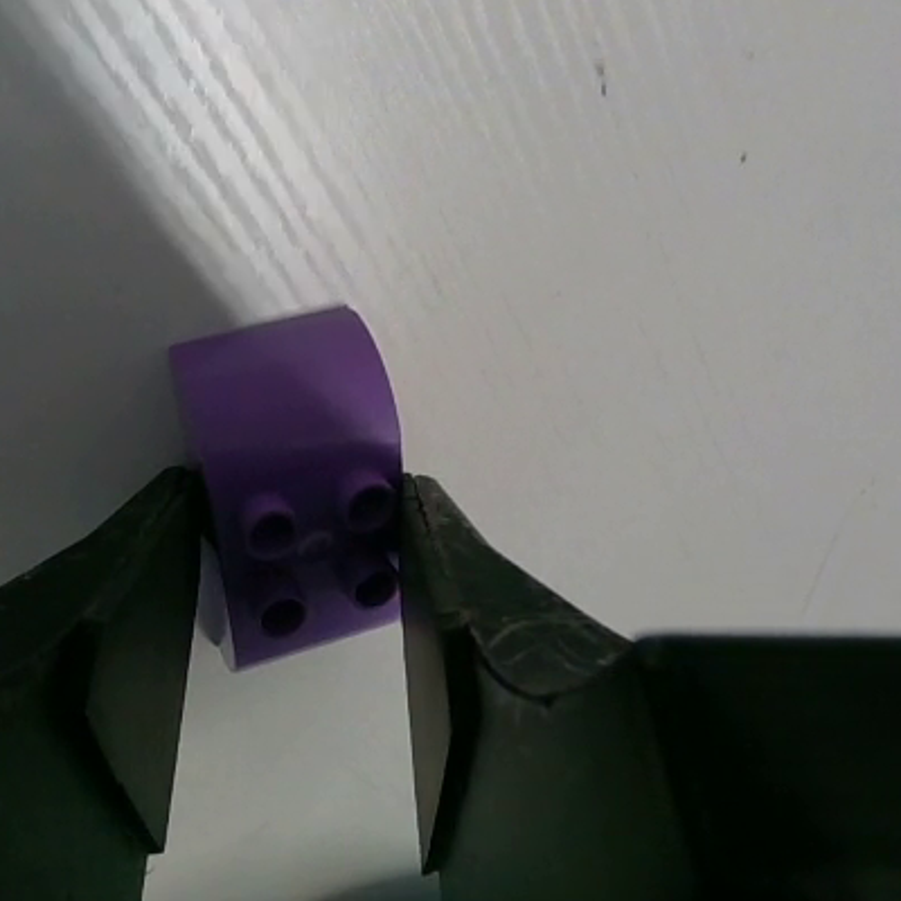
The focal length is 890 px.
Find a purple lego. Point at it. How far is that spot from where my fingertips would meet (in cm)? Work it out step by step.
Where the fingertips would meet: at (300, 493), depth ≈ 14.9 cm
Purple lego: at (287, 402), depth ≈ 13.1 cm
Forward = object depth − fingertip depth = 13.1 − 14.9 = -1.8 cm
Right of the fingertips ≈ -0.1 cm
Down from the fingertips ≈ -1.5 cm
Total distance = √(forward² + right² + down²) = √((-1.8)² + (-0.1)² + (-1.5)²) = 2.3 cm
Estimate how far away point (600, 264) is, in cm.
16.6
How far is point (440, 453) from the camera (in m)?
0.170
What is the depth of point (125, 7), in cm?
11.8
